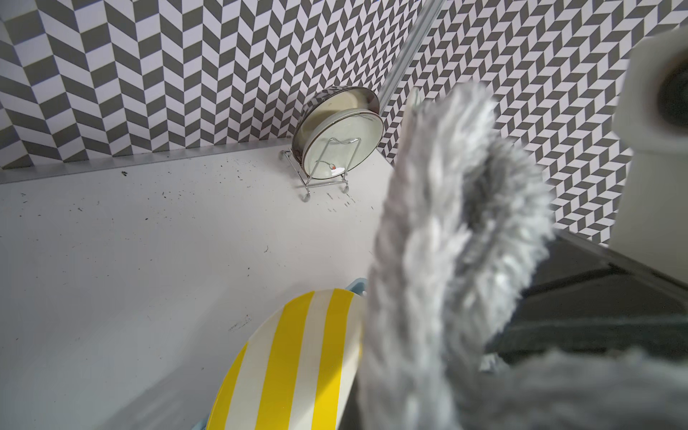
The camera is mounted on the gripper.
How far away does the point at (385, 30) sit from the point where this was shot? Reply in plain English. In this image, the depth of the point at (385, 30) is roughly 54.7 cm.
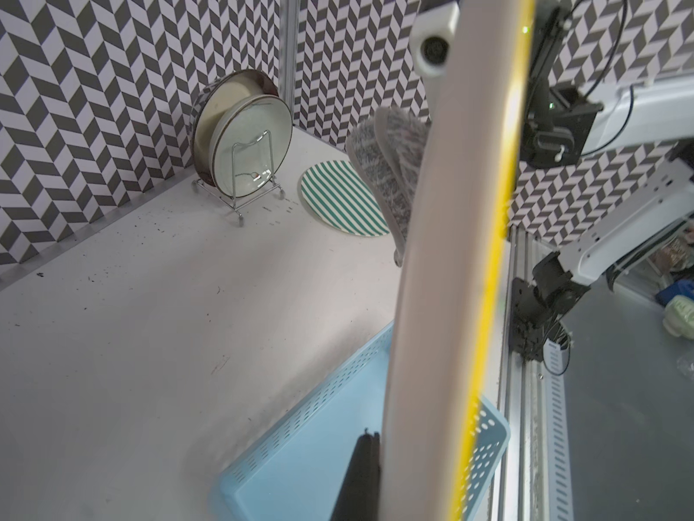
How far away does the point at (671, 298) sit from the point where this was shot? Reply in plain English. In this image, the depth of the point at (671, 298) is roughly 69.7 cm.
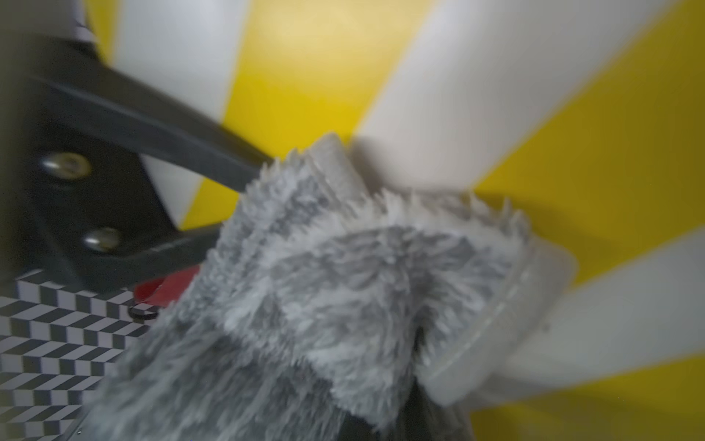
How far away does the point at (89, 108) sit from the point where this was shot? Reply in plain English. In this image, the depth of the point at (89, 108) is roughly 7.6 cm.
